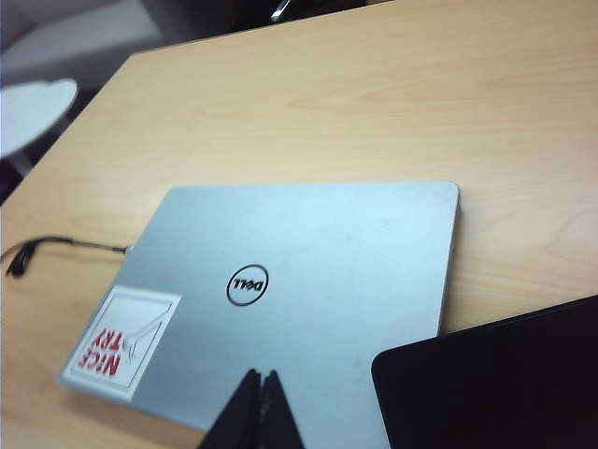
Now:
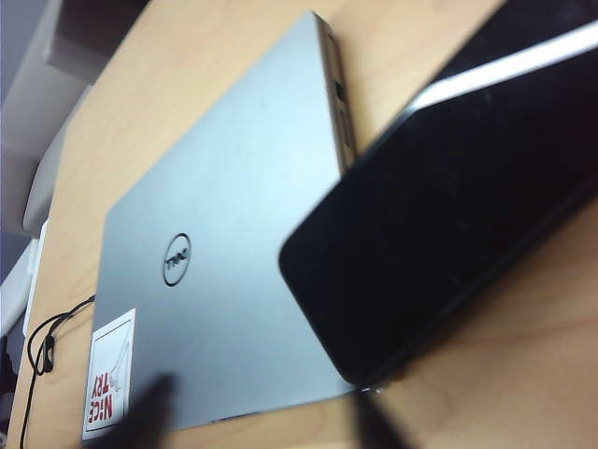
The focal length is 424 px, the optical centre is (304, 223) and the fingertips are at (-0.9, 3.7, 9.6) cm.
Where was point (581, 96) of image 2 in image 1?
out of view
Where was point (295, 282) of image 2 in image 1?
[382, 387]
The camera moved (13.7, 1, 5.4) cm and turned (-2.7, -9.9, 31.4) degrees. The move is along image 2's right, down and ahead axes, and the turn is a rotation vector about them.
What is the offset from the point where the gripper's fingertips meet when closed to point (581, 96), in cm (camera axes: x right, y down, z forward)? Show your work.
In image 1: out of view, so can't triangulate
Depth: about 14.4 cm
Right of the camera = (x - centre x) * depth / focal length = (581 - 304) * 14.4 / 424 = 9.4 cm
Down from the camera = (y - centre y) * depth / focal length = (96 - 223) * 14.4 / 424 = -4.3 cm
Offset = (right, down, depth) - fingertips = (9.4, -4.3, 14.4) - (-0.9, 3.7, 9.6) = (10.3, -8.0, 4.8) cm
Between the fingers? no
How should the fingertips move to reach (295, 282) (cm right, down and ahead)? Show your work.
In image 1: (382, 387)
Lens distortion: small
With the camera's turn undone = (382, 387) rotated by (2.7, 9.9, -31.4) degrees = (530, 287)
Disparity in x = 530 - 295 = 235 px
Pixels from centre = 530 - 304 = 226 px
Depth = (focal length * move right - pixels from centre * move ahead) / disparity = (424 * 13.7 - 226 * 5.4) / 235 = (5808.8 - 1220.4) / 235 = 4588.4 / 235 = 19.5 cm
Right of the camera = (x - centre x) * depth / focal length = (295 - 304) * 19.5 / 424 = -0.4 cm
Down from the camera = (y - centre y) * depth / focal length = (282 - 223) * 19.5 / 424 = 2.7 cm
Offset = (right, down, depth) - fingertips = (-0.4, 2.7, 19.5) - (-0.9, 3.7, 9.6) = (0.5, -1.0, 9.9) cm
Between the fingers? no
